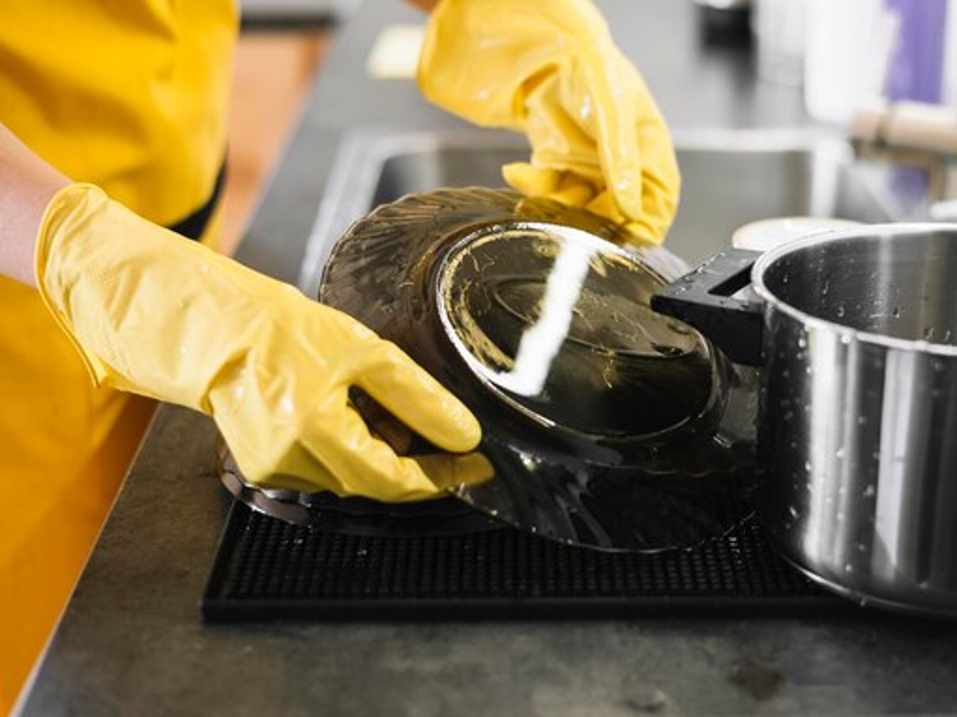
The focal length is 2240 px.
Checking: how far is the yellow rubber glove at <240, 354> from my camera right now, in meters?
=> Approx. 1.045 m
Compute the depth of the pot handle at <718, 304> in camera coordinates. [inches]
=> Approx. 40.7 in
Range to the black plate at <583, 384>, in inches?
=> Approx. 42.6 in
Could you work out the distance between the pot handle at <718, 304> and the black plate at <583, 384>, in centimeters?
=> Approx. 8.7 cm
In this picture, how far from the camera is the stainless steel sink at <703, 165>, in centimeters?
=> Approx. 183.8 cm
